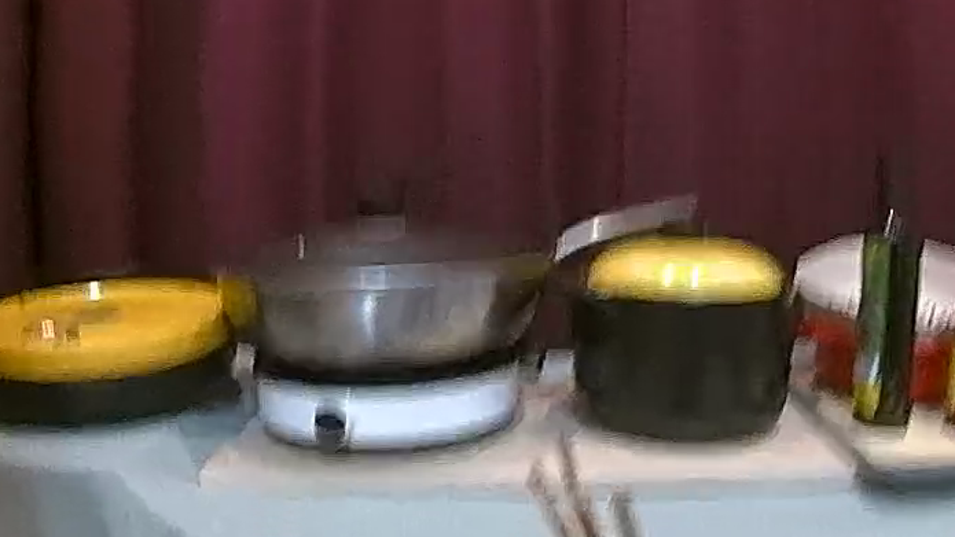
Does the black pot at (684, 331) need moving right or left to be centred horizontally in the frame?
left
Is the black pot at (684, 331) skinnier than 20in?
yes
